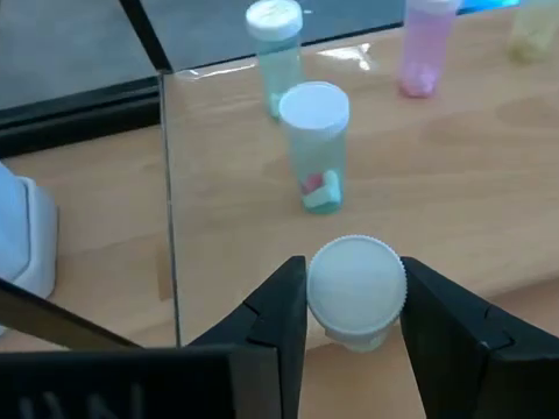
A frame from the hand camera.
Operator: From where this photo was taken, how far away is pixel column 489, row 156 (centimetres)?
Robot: 19.3
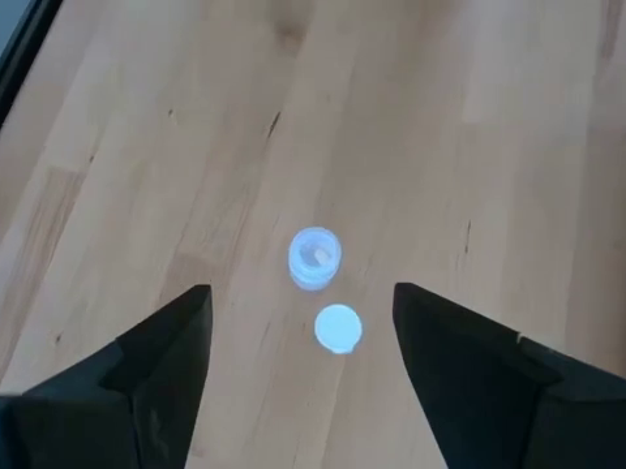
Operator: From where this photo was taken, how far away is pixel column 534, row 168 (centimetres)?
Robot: 33.6
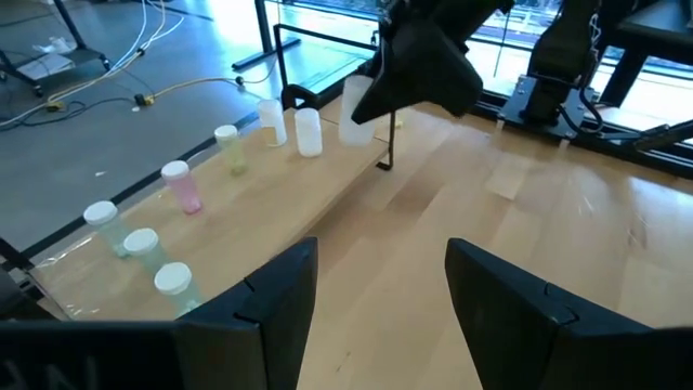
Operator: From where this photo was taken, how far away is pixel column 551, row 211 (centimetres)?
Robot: 47.3
